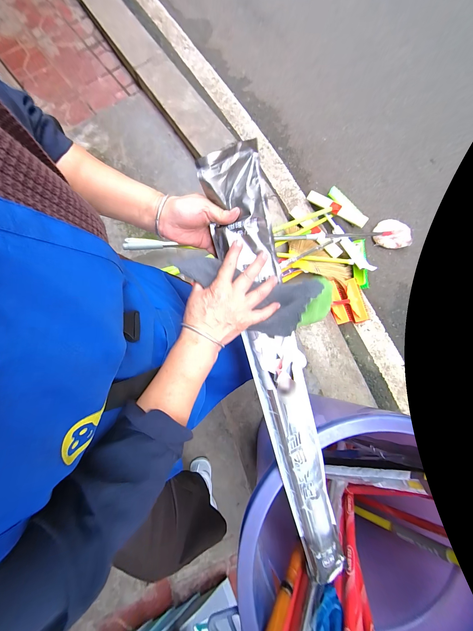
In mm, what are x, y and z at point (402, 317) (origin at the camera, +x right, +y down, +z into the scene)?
(937, 14, 1302)

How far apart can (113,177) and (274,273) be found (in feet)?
0.830

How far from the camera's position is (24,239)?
0.134m

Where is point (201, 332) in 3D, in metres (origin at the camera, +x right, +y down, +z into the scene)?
(-0.045, 0.021, 0.299)

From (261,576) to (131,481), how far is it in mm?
511

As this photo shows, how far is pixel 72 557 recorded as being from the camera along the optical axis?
176 millimetres

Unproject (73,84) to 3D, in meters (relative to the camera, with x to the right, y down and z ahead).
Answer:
(-1.266, -1.795, 1.795)

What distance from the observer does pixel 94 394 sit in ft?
0.573

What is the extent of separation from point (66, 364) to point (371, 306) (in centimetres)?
143.6

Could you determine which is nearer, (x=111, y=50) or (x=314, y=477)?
(x=314, y=477)

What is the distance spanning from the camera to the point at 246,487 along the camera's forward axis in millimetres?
847

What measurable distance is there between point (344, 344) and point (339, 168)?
3.751ft

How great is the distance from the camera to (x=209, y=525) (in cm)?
63.6

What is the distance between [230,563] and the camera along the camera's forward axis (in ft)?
2.650

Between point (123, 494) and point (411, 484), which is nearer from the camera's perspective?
point (123, 494)

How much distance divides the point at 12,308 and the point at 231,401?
3.158 ft

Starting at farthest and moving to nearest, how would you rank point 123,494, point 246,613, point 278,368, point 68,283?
point 246,613 → point 278,368 → point 123,494 → point 68,283

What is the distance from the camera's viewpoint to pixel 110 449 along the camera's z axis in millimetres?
224

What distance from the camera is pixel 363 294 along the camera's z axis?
1284 mm

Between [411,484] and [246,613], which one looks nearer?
[246,613]

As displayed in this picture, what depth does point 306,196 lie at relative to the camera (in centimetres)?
147.7

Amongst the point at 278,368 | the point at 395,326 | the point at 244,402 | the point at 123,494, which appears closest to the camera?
the point at 123,494

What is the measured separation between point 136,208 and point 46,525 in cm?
33.2
